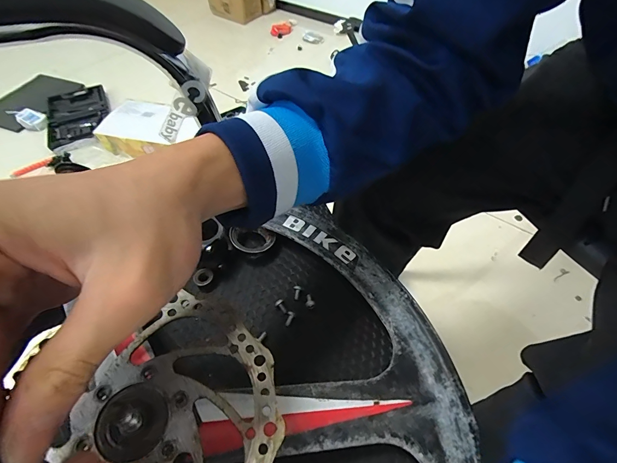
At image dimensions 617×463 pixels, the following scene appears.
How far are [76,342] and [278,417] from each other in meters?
0.119

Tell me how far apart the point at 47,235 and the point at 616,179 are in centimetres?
45.8

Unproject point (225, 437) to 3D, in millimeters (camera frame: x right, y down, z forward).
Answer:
(-51, 126, 201)

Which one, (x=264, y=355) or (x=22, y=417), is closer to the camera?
(x=22, y=417)

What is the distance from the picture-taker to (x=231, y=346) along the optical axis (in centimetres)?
20.4

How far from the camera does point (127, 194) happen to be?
0.407 ft

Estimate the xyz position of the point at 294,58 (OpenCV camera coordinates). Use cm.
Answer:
(-7.1, -81.4, 154.4)

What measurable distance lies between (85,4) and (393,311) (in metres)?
0.333

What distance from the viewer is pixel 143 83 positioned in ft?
4.512

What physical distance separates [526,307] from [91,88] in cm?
162.0

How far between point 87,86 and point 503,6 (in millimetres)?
1536

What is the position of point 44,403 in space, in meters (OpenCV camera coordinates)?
(-0.084, 0.054, 0.102)

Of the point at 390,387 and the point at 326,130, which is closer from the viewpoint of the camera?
the point at 326,130

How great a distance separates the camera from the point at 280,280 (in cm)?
30.6

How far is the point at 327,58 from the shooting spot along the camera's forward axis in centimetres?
159.5

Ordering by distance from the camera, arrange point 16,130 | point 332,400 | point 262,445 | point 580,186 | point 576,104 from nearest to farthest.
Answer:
point 262,445 < point 332,400 < point 576,104 < point 580,186 < point 16,130

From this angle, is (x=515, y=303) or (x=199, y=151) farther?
(x=515, y=303)

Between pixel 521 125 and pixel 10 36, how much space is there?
459mm

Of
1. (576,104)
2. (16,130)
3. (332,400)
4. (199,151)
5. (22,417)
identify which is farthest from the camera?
(16,130)

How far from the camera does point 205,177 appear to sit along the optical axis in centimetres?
15.4

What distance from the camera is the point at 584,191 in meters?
0.360

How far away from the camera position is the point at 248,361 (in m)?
0.201

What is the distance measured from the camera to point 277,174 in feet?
0.603
